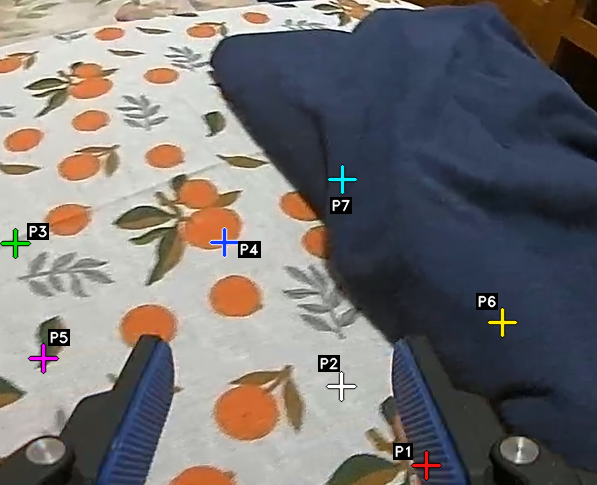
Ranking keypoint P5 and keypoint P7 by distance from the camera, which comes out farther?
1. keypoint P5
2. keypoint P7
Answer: 2.
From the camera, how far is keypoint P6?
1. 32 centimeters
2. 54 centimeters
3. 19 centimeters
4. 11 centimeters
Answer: 3.
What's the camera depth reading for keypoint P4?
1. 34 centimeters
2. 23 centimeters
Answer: 2.
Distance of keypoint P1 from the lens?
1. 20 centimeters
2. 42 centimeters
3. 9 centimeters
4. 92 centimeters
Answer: 3.
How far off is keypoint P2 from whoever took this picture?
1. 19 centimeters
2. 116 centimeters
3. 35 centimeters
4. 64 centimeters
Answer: 1.
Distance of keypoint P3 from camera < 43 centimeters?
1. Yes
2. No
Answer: 1.
